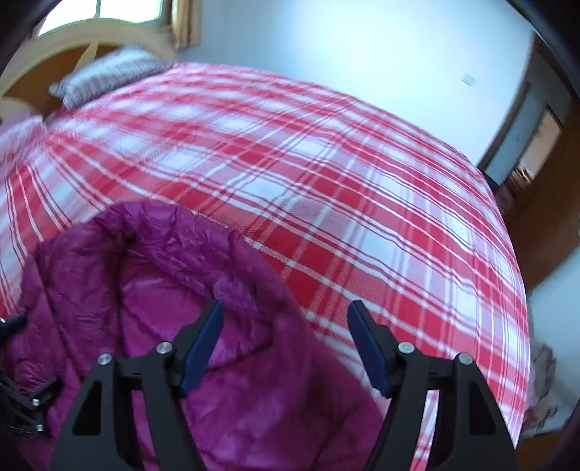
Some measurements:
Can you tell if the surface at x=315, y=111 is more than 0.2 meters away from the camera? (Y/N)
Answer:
Y
